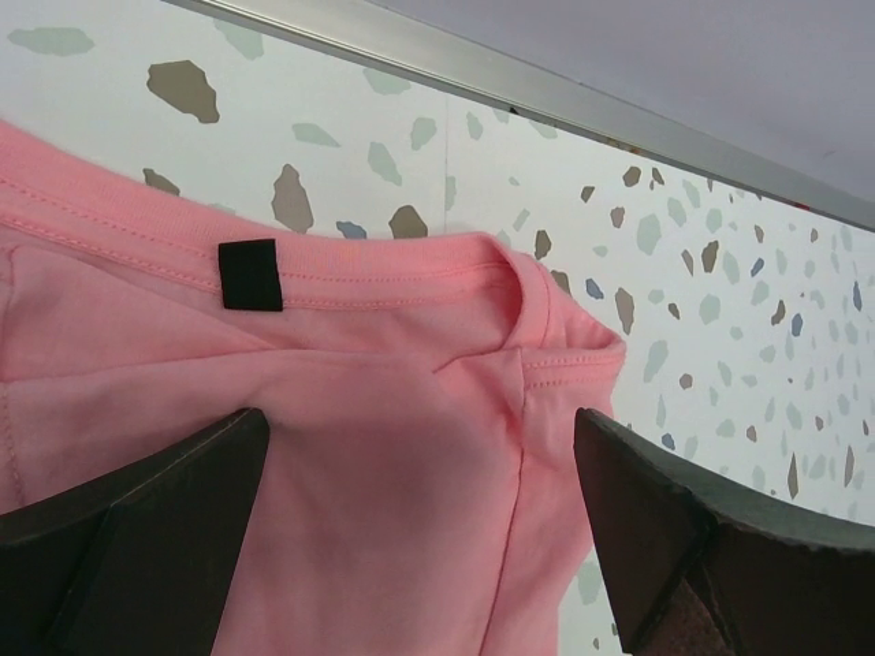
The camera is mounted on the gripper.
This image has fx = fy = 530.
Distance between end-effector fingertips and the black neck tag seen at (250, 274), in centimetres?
6.1cm.
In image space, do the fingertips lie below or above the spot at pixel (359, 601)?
Above.
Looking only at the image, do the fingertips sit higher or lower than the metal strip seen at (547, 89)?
Lower.
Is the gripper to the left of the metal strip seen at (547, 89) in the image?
Yes.
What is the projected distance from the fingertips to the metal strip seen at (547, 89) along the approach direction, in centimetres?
14.2cm.
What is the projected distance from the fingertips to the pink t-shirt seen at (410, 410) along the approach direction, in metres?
0.012m.
